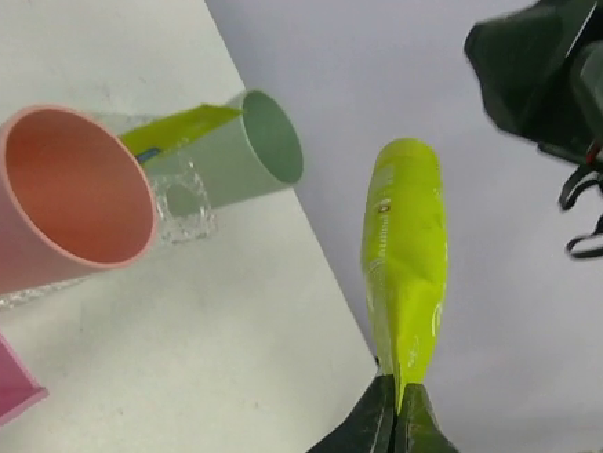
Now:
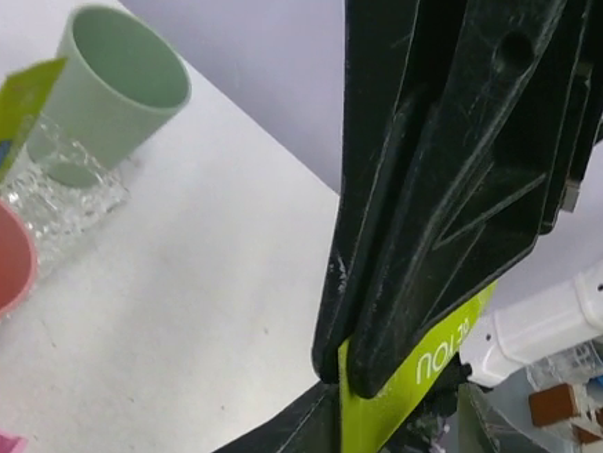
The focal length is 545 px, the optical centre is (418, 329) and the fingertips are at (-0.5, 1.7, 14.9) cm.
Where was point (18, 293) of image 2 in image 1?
[131, 257]
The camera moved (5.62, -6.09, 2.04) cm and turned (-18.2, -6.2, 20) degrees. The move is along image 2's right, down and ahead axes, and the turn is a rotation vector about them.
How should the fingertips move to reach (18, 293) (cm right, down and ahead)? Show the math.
In image 1: (131, 257)
Lens distortion: small
Corrected for the turn = (131, 257) rotated by (18.2, 6.2, -20) degrees = (149, 178)
Shift in x = 149 - 18 = 131 px
Pixels from centre = 149 - 418 = -269 px
Depth = (focal length * move right - pixels from centre * move ahead) / shift = (545 * 5.62 - (-269) * 2.04) / 131 = (3062.9 - (-548.76)) / 131 = 3611.66 / 131 = 27.6 cm
Right of the camera ~ -20.6 cm
Down from the camera ~ -1.8 cm
Offset = (right, down, depth) - fingertips = (-20.6, -1.8, 27.6) - (-0.5, 1.7, 14.9) = (-20.1, -3.5, 12.7) cm
Would closing now pinch that exact spot? no
